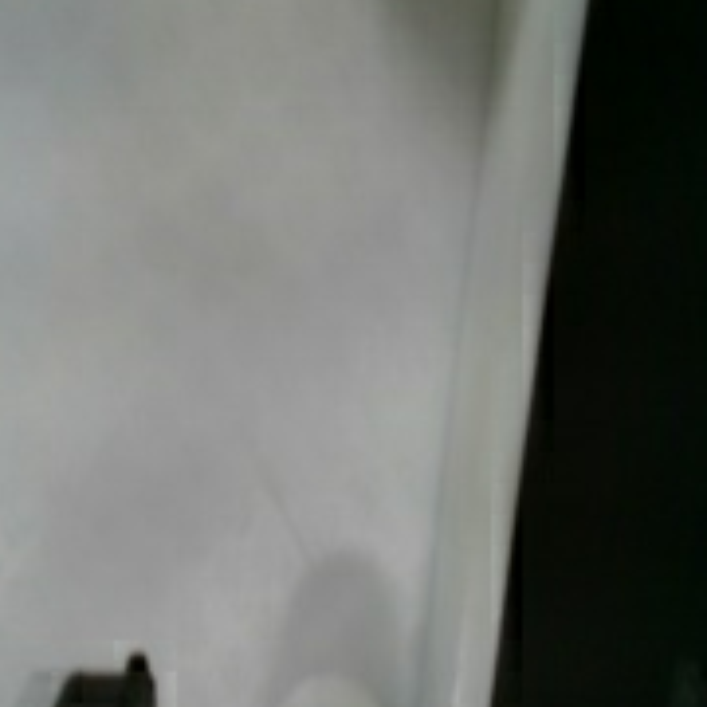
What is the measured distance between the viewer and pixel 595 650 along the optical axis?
137 millimetres

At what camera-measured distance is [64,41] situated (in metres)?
0.113

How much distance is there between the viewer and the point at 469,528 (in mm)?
114

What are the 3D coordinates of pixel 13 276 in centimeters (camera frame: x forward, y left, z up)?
(12.0, 6.4, 0.8)

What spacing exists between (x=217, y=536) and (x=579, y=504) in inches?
3.02

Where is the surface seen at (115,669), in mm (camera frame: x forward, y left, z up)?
(133, 50, -38)

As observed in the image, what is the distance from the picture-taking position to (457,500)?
0.122 m

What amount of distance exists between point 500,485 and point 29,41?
9.5 centimetres

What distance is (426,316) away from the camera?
123 millimetres

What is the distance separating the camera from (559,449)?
12.9 cm

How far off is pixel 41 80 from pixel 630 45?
10.8 centimetres

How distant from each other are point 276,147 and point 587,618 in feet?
0.289

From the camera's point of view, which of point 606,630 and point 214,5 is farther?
point 606,630

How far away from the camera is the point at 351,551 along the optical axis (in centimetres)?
13.1

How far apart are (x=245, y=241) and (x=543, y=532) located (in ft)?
0.234

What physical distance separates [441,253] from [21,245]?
8.0 cm

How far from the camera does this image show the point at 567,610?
0.136 metres

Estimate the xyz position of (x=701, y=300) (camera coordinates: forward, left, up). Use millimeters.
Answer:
(124, -70, 6)

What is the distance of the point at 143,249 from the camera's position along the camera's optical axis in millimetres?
120

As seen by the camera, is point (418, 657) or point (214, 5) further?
point (418, 657)
